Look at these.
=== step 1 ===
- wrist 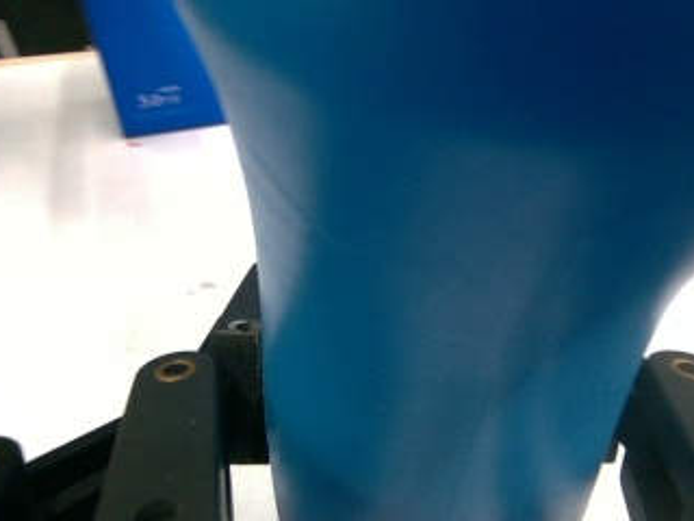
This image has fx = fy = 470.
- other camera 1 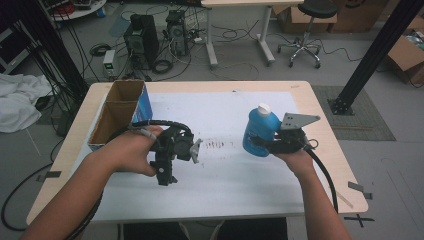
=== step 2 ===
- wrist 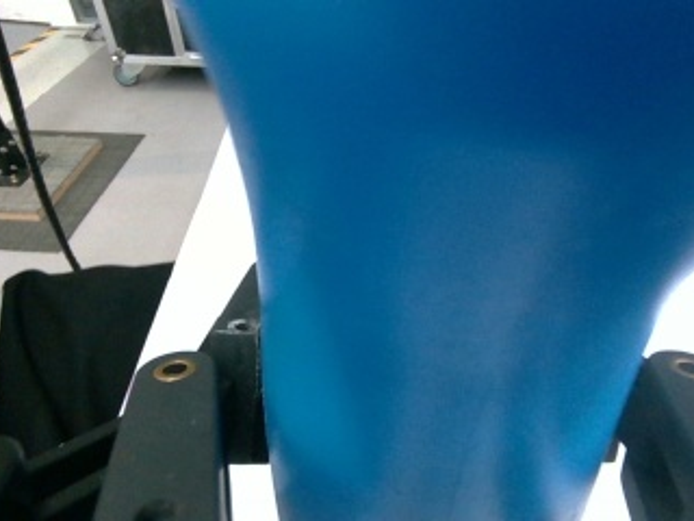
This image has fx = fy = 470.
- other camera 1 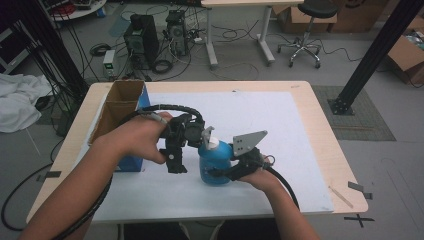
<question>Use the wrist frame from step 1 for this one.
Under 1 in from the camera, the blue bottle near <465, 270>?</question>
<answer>No</answer>
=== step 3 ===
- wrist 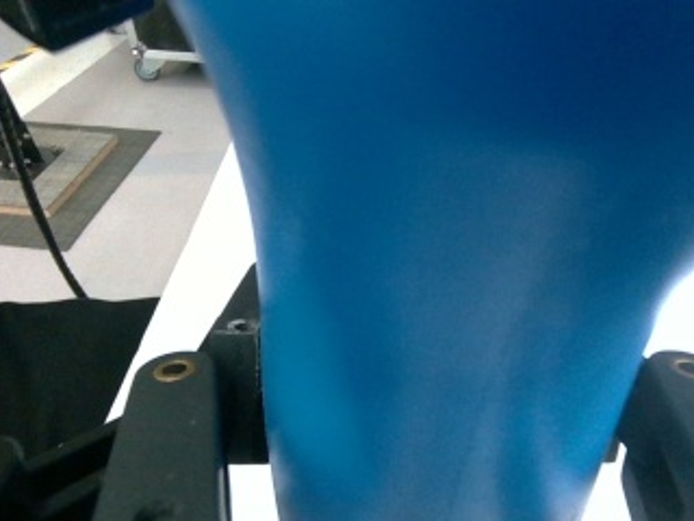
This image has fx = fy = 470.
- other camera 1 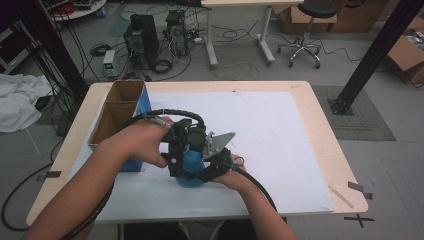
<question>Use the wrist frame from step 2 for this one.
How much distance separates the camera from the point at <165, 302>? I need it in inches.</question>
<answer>Around 9.4 in.</answer>
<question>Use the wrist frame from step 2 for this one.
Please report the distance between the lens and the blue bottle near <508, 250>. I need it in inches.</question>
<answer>Roughly 1.9 in.</answer>
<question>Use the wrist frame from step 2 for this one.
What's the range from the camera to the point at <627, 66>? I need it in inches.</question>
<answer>Close to 1.5 in.</answer>
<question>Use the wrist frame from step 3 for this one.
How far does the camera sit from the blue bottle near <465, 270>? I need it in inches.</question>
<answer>Somewhere near 2.0 in.</answer>
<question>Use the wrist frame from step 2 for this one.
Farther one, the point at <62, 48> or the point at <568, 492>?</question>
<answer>I'd go with the point at <62, 48>.</answer>
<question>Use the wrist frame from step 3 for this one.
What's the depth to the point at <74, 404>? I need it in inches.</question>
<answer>Roughly 11.0 in from the viewpoint.</answer>
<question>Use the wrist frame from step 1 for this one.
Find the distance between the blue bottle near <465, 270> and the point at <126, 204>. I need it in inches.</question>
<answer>The distance is about 13.0 in.</answer>
